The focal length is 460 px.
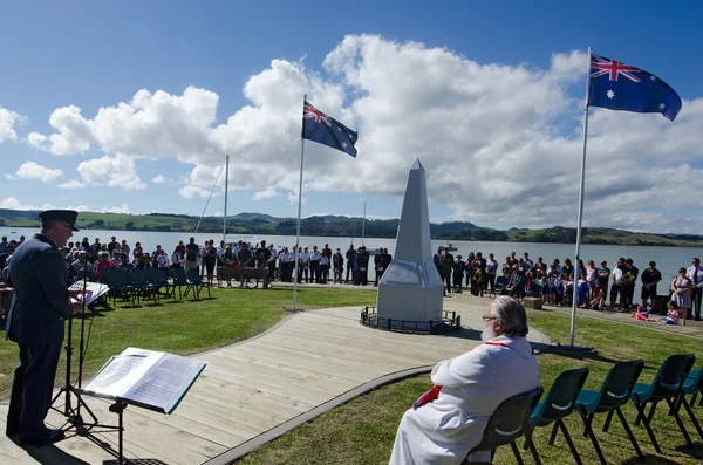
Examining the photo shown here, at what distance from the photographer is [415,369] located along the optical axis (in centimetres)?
711

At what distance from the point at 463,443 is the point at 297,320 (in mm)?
8103

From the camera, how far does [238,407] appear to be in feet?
17.1

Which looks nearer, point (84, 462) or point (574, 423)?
point (84, 462)

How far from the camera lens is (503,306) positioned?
3.16 meters

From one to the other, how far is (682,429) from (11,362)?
875 cm

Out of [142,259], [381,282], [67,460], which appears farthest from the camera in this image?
[142,259]

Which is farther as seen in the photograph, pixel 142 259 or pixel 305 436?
pixel 142 259

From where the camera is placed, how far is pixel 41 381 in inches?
157

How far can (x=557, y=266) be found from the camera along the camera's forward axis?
19078 mm

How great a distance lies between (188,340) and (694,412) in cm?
785

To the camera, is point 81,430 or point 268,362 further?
point 268,362

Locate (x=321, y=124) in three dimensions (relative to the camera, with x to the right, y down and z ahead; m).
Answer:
(-0.82, -2.95, 12.73)

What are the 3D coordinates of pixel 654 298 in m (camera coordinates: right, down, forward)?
(10.68, 2.31, 16.39)

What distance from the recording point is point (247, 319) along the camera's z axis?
1098 cm

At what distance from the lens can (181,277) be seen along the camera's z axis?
15.7m

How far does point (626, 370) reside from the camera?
441 cm

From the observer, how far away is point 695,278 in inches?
607

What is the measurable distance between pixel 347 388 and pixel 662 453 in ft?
11.4

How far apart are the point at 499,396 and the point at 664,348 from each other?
931cm

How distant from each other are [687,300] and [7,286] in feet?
61.4

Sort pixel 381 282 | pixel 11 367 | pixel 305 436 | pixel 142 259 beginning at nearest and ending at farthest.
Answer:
pixel 305 436, pixel 11 367, pixel 381 282, pixel 142 259

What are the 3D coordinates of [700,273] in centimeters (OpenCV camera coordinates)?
(1149, 135, 1533)
